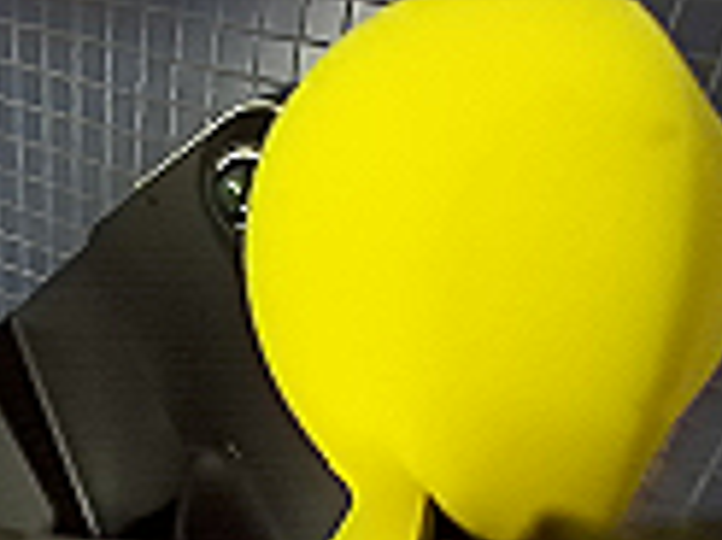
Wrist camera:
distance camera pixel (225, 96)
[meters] roughly 0.622 meters
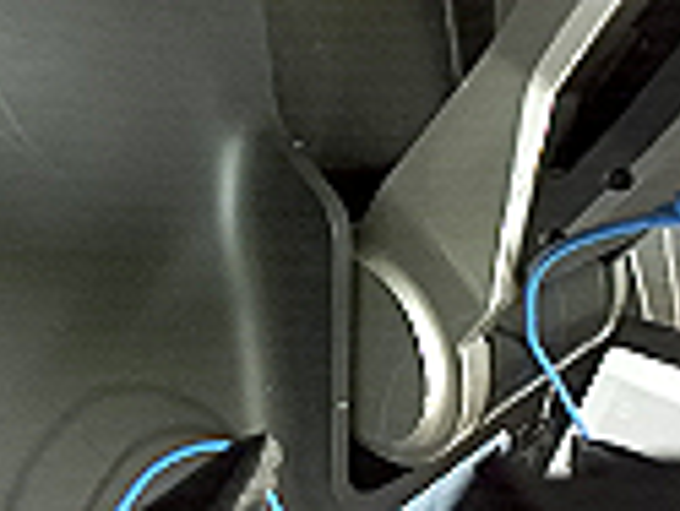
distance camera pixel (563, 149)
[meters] roughly 0.195 meters
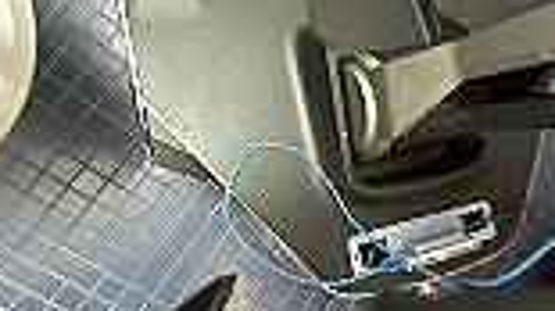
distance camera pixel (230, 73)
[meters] roughly 0.389 meters
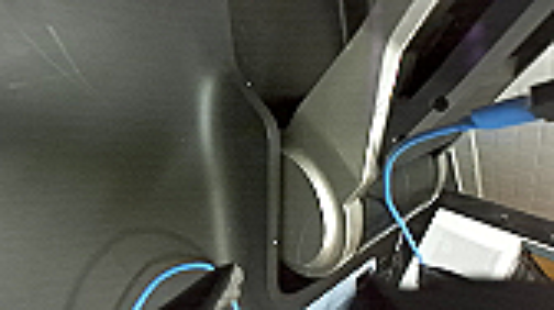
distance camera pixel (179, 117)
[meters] roughly 0.213 meters
